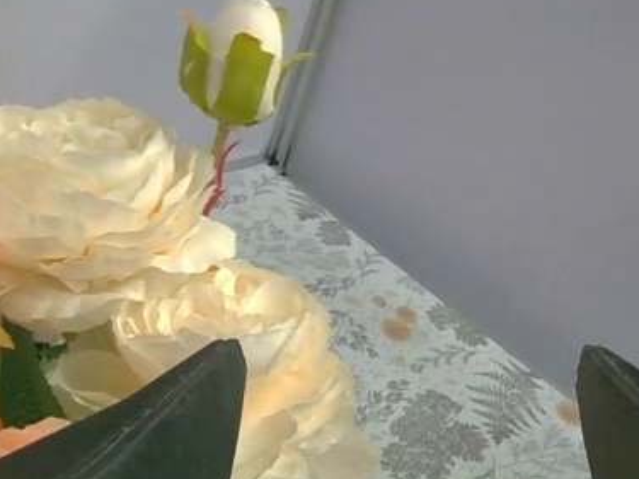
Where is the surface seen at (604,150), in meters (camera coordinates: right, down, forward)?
(0.346, -0.108, 0.855)

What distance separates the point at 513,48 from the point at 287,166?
0.44 meters

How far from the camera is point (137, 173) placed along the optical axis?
18.5 cm

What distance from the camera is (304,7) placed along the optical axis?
105.0 centimetres

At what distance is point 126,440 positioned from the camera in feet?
0.32

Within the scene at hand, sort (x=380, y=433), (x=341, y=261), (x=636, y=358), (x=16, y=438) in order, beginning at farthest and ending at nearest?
(x=341, y=261) > (x=636, y=358) > (x=380, y=433) > (x=16, y=438)

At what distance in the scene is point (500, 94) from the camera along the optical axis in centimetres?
93.0

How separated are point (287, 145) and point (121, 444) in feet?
3.63

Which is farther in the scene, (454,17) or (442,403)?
(454,17)

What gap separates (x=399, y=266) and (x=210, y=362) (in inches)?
38.46

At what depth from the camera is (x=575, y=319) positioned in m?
0.93

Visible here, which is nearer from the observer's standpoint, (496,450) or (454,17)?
(496,450)

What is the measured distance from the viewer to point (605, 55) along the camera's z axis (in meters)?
0.83

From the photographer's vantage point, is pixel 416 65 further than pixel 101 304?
Yes

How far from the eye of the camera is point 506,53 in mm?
909

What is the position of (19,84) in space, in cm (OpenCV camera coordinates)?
(-30.5, -16.0, 81.0)

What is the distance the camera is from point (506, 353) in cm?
92.6

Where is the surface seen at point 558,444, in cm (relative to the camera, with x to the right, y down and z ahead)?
(27.8, 23.8, 81.5)

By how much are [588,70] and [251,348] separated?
2.550 ft

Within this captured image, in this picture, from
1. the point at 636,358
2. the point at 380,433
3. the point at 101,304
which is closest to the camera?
the point at 101,304

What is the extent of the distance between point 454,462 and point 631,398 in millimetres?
684

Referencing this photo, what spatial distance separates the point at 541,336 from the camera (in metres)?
0.97

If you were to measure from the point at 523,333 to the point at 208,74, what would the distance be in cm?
87.3
